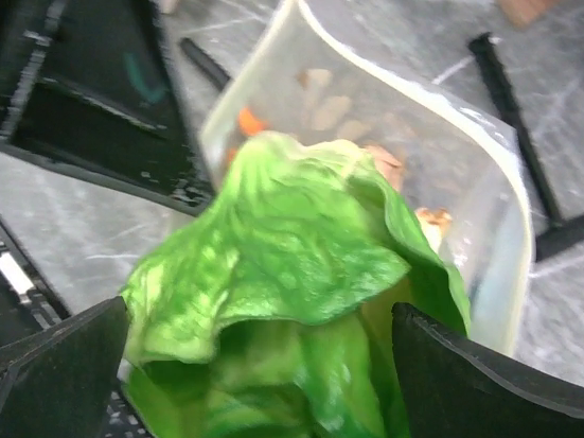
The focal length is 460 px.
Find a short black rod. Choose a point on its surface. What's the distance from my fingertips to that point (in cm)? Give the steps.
Where the fingertips would meet: at (255, 310), depth ≈ 14.9 cm
Short black rod: at (481, 47), depth ≈ 39.7 cm
Ahead = object depth - fingertip depth = 39.7 - 14.9 = 24.8 cm
Right of the fingertips ≈ 18.7 cm
Down from the fingertips ≈ -19.7 cm
Total distance = √(ahead² + right² + down²) = √(24.8² + 18.7² + (-19.7)²) = 36.8 cm
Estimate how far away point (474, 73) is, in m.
0.406
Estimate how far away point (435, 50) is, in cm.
39.9
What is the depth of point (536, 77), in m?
0.420
